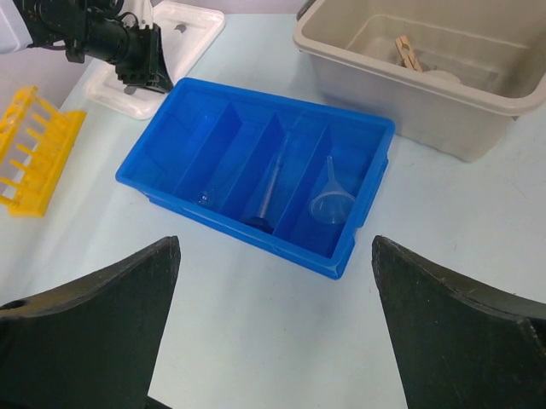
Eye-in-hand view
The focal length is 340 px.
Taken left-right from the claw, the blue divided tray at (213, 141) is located 9.5 centimetres left.
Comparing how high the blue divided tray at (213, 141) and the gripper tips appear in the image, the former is higher.
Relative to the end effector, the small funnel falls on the right.
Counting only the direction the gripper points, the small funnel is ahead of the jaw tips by 18.6 centimetres.
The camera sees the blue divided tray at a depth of 50.9 centimetres.
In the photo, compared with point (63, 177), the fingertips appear lower.
